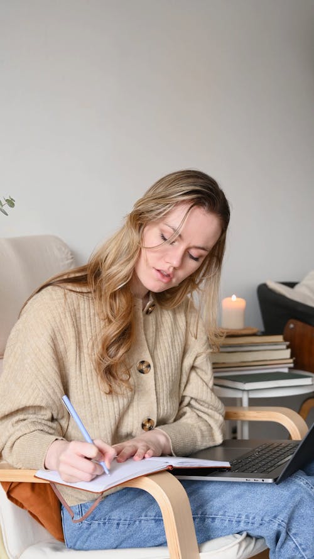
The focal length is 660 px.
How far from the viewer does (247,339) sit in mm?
2043

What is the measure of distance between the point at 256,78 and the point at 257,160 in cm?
33

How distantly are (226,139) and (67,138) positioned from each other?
75cm

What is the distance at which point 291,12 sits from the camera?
109 inches

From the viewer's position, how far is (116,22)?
2.16 meters

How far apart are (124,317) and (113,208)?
0.92 metres

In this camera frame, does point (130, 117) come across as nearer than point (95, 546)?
No

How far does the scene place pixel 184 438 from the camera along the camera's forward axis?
1.29 metres

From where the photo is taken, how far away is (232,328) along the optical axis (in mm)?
2184

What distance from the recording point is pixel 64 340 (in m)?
1.21

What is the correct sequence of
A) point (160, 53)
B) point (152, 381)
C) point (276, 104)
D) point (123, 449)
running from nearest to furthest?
1. point (123, 449)
2. point (152, 381)
3. point (160, 53)
4. point (276, 104)

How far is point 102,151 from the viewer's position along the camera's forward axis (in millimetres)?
2109

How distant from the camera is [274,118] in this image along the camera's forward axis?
2721 millimetres

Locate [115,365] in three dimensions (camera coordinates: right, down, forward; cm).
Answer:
(-8, 16, 124)

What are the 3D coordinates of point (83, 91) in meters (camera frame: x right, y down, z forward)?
(-0.23, -0.58, 2.05)

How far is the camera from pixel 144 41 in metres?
2.24

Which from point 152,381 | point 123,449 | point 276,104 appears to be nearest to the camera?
point 123,449

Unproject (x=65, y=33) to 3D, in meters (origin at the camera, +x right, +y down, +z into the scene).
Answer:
(-0.28, -0.74, 2.02)

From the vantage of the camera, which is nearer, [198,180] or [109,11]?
[198,180]

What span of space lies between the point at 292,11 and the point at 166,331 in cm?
192

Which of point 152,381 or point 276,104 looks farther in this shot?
point 276,104

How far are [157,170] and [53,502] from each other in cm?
136

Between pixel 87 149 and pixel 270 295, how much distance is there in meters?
0.87
